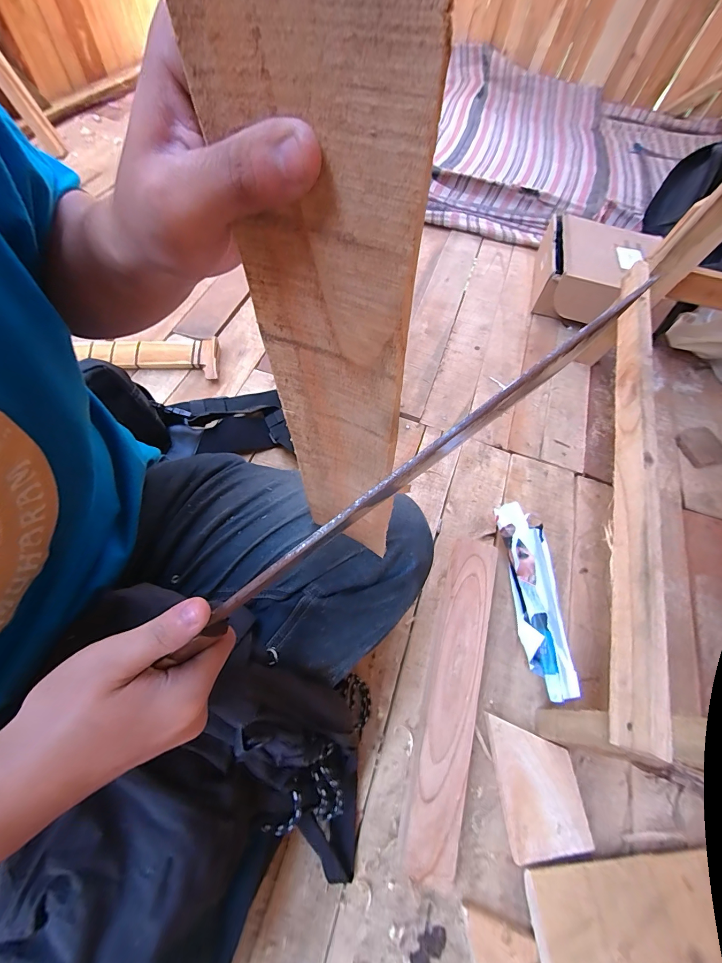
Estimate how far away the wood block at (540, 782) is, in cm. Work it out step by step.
Endpoints: (493, 715), (525, 867)
Actual span ~ 18.7 cm
Span in pixels = sqrt((525 - 493)**2 + (867 - 715)**2) = 155 px
Focal length ~ 350 px
Distance = focal length * actual span / span in pixels = 350 * 18.7 / 155 = 42.2 cm
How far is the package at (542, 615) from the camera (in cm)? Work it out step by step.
Endpoints: (513, 501), (559, 704)
Actual span ~ 30.3 cm
Span in pixels = sqrt((559 - 513)**2 + (704 - 501)**2) = 208 px
Distance = focal length * actual span / span in pixels = 350 * 30.3 / 208 = 51.0 cm
